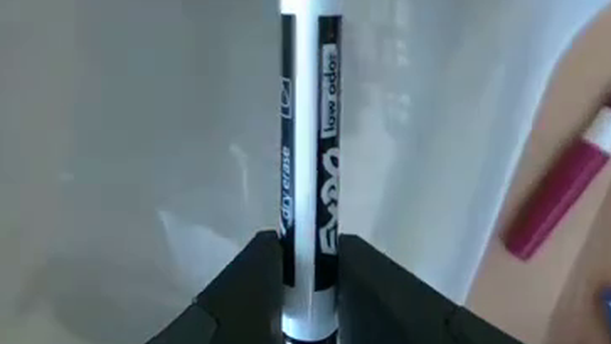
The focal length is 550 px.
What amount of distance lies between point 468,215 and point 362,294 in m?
0.126

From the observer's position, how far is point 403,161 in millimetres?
189

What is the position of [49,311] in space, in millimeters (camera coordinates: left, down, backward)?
(93, 51, -192)

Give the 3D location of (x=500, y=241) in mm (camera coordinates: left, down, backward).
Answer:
(-71, 25, -204)

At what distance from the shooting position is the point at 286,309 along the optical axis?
3.71 inches

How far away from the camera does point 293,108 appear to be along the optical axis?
8.9cm

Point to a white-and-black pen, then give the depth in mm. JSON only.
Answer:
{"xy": [307, 113], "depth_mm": 88}

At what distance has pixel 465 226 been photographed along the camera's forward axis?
0.202 meters

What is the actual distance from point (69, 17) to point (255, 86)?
6.1 cm

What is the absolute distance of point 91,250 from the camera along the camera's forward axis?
0.614 feet

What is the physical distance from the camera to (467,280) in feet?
0.681

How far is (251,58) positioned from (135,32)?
3.7cm

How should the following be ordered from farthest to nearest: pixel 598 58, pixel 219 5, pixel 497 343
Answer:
pixel 598 58 → pixel 219 5 → pixel 497 343

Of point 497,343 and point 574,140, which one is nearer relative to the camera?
point 497,343

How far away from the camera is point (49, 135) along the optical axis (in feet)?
0.570

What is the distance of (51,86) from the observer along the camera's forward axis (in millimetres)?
170

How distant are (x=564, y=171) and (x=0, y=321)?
0.210 metres

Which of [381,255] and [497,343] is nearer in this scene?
[497,343]
